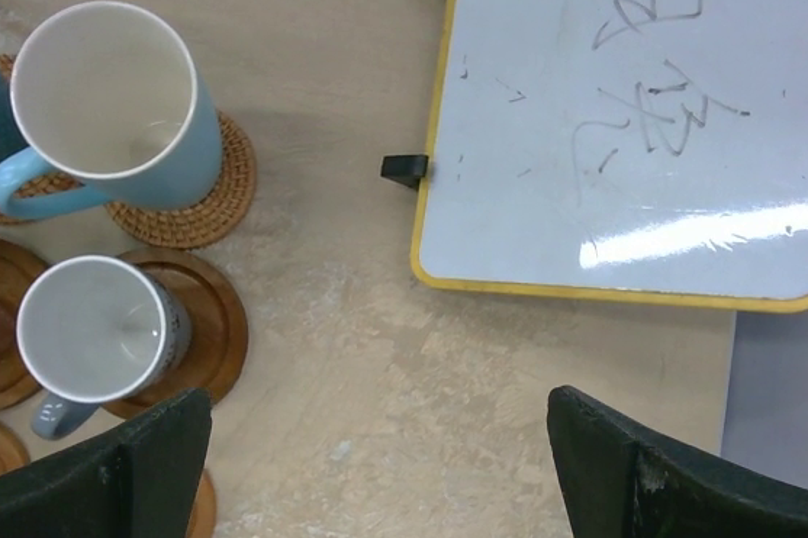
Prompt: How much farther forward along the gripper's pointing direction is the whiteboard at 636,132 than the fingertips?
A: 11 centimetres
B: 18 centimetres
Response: B

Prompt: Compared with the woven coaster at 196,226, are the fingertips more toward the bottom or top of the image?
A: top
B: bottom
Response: B

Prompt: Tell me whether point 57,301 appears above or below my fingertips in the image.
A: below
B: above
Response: B

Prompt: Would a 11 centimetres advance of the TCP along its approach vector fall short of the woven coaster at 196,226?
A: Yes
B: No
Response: A

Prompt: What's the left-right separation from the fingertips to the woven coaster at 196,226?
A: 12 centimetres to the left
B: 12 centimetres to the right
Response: A

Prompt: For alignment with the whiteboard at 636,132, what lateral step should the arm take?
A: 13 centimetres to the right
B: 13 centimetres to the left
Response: A

